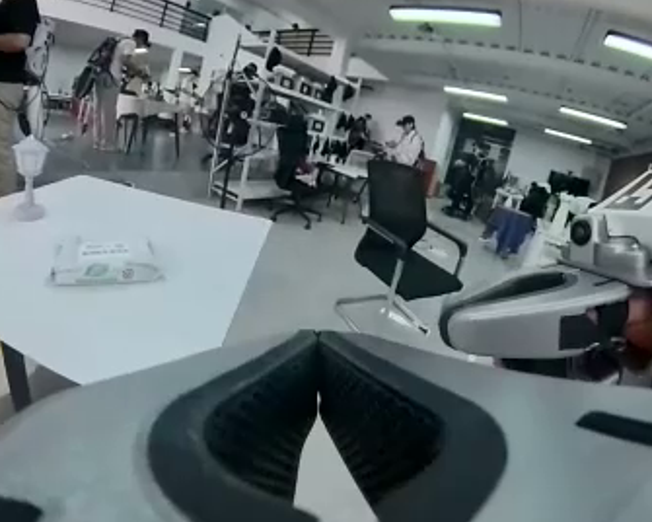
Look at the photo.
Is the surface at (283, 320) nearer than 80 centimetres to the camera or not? no
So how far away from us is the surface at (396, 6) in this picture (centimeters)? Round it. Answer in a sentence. The depth is 228 centimetres.
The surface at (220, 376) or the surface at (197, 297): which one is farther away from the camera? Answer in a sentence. I think the surface at (197, 297).
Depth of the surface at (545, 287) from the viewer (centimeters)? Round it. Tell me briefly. Looks like 18 centimetres.
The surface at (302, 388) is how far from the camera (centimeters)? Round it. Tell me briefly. Somewhere near 10 centimetres.
